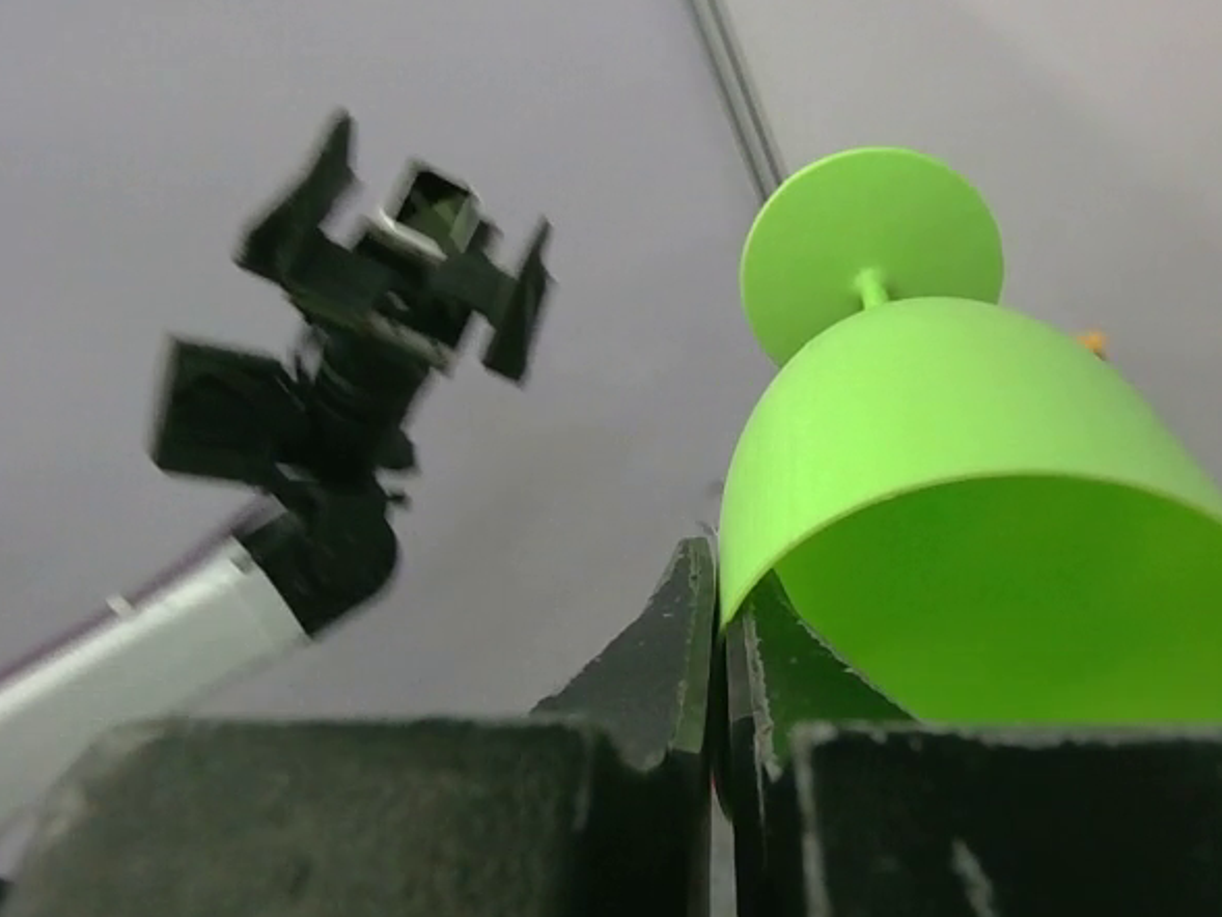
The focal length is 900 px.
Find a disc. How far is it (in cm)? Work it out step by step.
Location: (880, 214)
Endpoints: (741, 278), (986, 206)
Size in pixels = √((986 - 741)² + (278 - 206)²) = 255 px
True size ≈ 6.7 cm
Depth = focal length × true size / size in pixels = 900 × 6.7 / 255 = 23.6 cm
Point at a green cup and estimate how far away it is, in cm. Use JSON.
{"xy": [996, 534], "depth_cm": 15.7}
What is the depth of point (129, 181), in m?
0.67
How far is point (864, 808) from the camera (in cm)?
3.3
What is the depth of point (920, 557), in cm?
16.1
